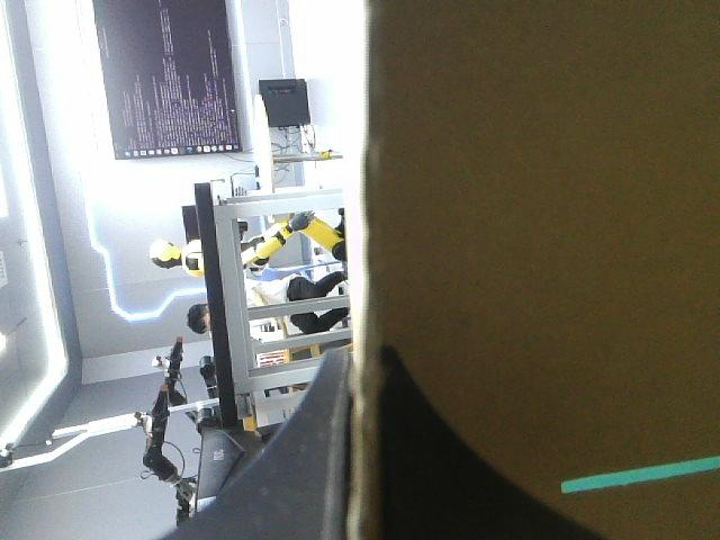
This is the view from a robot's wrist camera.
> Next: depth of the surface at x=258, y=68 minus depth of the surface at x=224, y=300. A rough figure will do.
Approximately 3.6 m.
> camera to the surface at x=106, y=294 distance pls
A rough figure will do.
Approximately 5.3 m.
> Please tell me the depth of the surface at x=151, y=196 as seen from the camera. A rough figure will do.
Approximately 5.2 m.
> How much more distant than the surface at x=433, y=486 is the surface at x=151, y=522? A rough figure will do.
Approximately 3.5 m.
